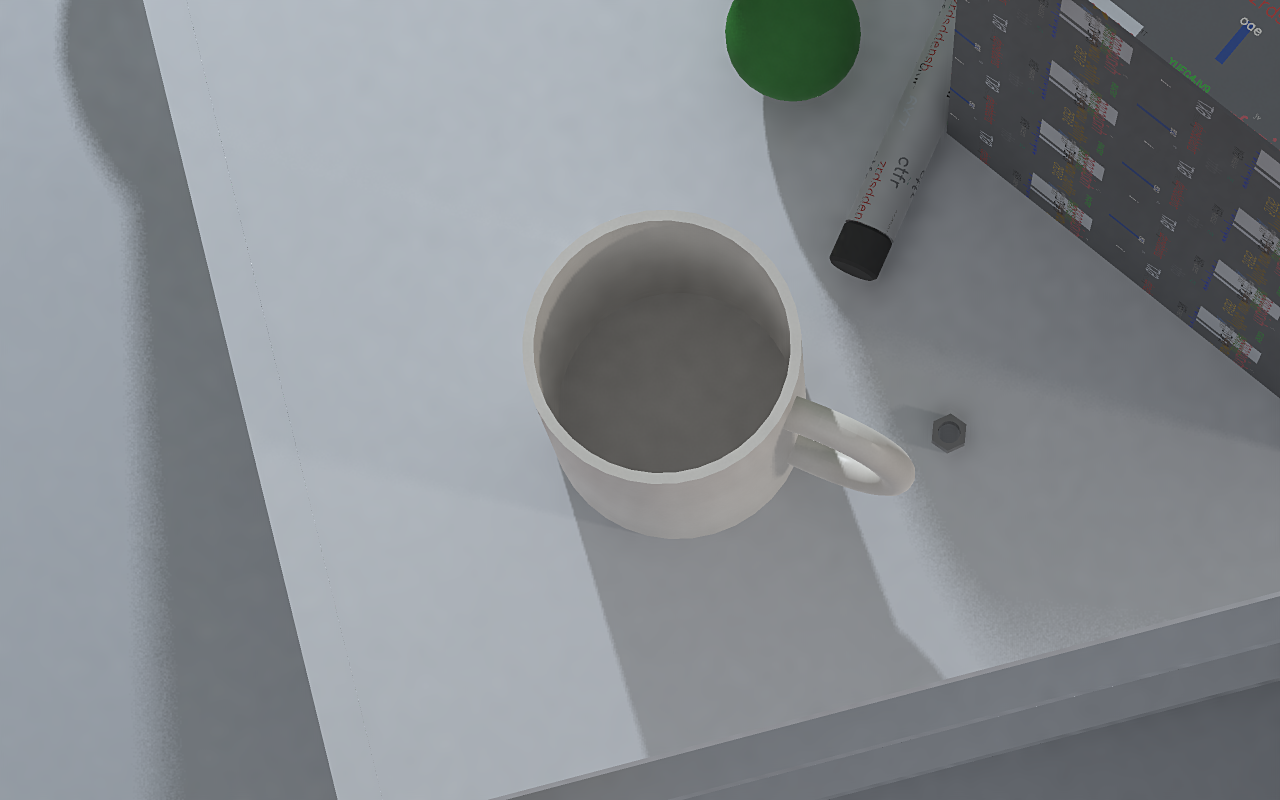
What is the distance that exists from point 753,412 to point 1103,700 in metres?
0.31

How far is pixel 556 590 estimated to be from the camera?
3.985ft

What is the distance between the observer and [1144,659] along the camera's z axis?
1.34 m

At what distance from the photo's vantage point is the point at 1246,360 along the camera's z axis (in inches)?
47.35

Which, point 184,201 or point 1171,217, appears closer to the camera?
point 1171,217

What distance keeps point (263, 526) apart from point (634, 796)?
23.6 centimetres

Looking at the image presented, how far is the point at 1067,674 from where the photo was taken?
133.9cm

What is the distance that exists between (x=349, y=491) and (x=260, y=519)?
297mm

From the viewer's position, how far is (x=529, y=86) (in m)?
1.24

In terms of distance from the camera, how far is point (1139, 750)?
1.48m

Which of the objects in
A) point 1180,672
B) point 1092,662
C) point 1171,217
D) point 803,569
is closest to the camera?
point 1171,217

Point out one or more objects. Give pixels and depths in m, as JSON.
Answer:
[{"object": "mug", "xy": [684, 379], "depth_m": 1.220}, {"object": "nut", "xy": [954, 422], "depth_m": 1.212}]

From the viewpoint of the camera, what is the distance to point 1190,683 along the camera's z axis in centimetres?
147.3

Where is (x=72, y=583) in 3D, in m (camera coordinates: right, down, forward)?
(-0.206, 0.067, 1.514)

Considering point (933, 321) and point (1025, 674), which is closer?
point (933, 321)

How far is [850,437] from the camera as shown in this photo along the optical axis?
1132 millimetres

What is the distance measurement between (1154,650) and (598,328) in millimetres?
235

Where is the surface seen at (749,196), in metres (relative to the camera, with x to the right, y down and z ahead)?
(0.032, -0.060, 1.233)
